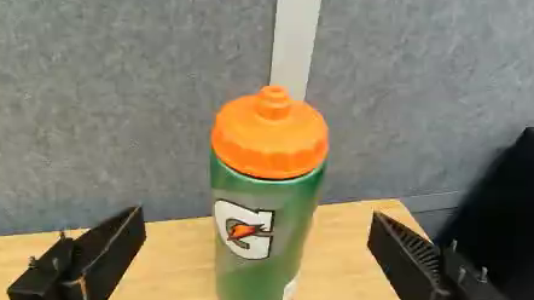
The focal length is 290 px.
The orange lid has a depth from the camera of 16 cm.
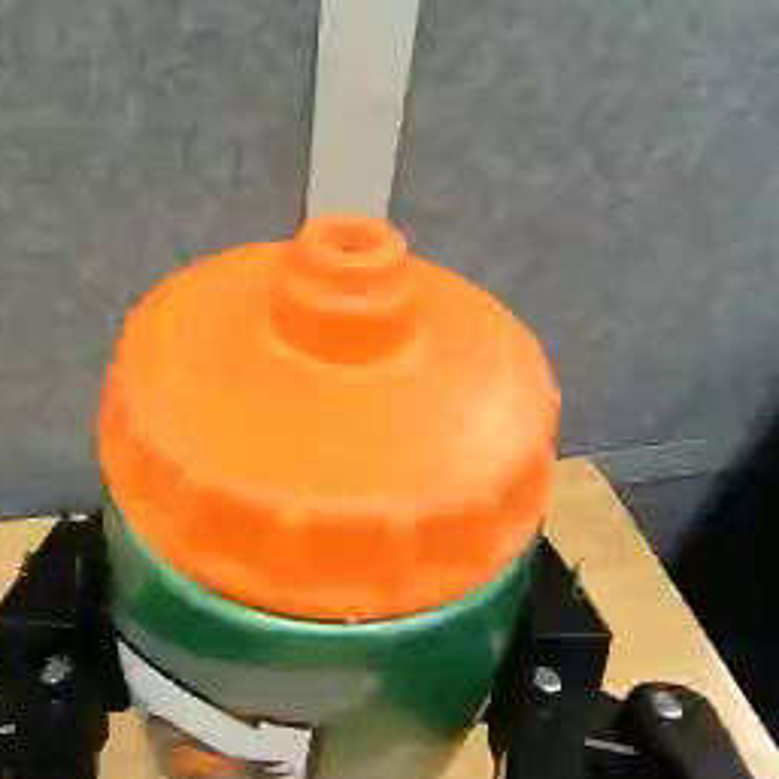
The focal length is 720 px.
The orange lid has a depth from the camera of 9 cm.
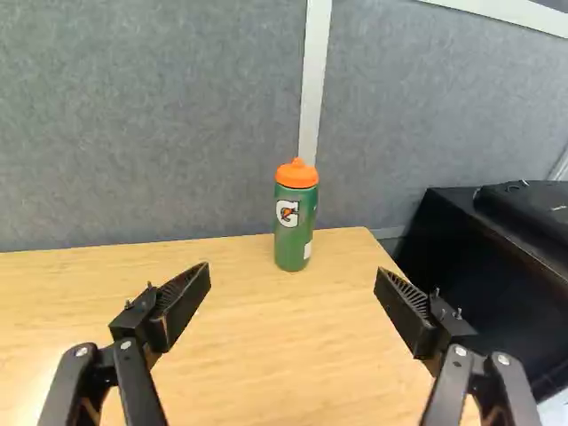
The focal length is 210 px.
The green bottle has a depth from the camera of 33 cm.
